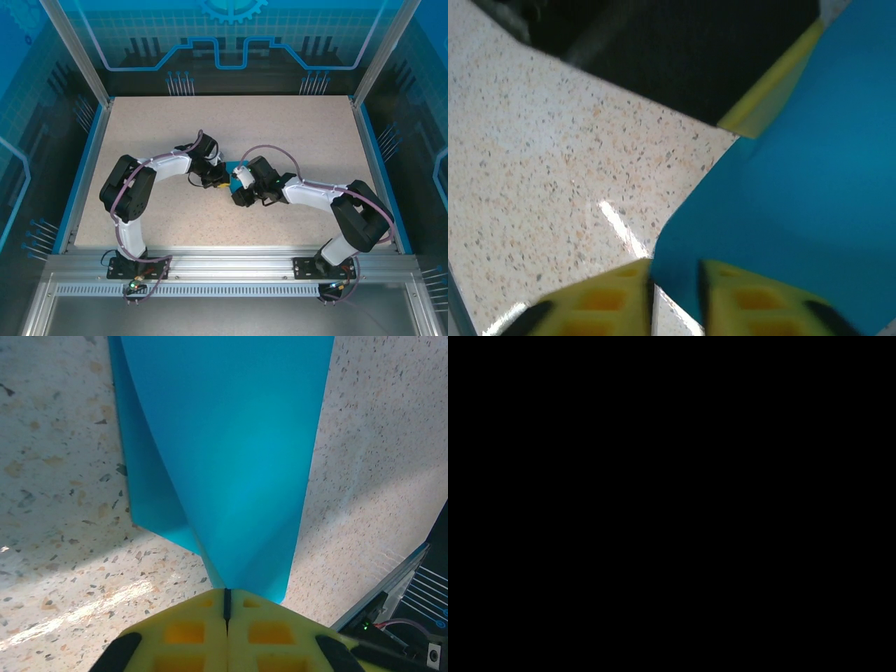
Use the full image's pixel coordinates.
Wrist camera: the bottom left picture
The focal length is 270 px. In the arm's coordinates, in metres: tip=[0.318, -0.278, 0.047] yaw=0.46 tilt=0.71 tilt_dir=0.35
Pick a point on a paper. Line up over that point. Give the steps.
Paper: pixel (231, 441)
Spot straight below the gripper: (174, 551)
Gap right in the image: about 0.030 m
Gap up in the image: about 0.043 m
Image right, in the arm's axes = (cos(yaw), sin(yaw)) = (cos(0.46), sin(0.46)) = (0.896, 0.444)
Image up, in the arm's axes = (-sin(yaw), cos(yaw)) = (-0.444, 0.896)
Move = gap right * image right + gap up * image up = 0.030 * (0.896, 0.444) + 0.043 * (-0.444, 0.896) = (0.008, 0.052) m
Target = tip + move = (0.318, -0.278) + (0.008, 0.052) = (0.326, -0.226) m
Length of the move = sqrt(0.008^2 + 0.052^2) = 0.053 m
Lined up before moving (within 0.02 m)? 0.053 >= 0.02, so no
